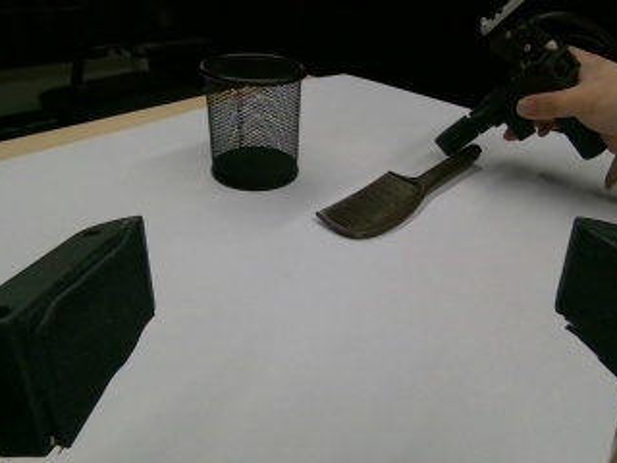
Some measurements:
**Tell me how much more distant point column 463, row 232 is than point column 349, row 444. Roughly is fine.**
151 mm.

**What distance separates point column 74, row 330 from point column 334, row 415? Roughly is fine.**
166 mm.

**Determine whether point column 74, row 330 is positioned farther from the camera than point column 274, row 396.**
No.

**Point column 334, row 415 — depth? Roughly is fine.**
205 mm.

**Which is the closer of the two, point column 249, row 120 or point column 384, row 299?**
Point column 384, row 299.

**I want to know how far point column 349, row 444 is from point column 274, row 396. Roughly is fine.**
44 mm.

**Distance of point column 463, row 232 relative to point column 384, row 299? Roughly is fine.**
115 mm.

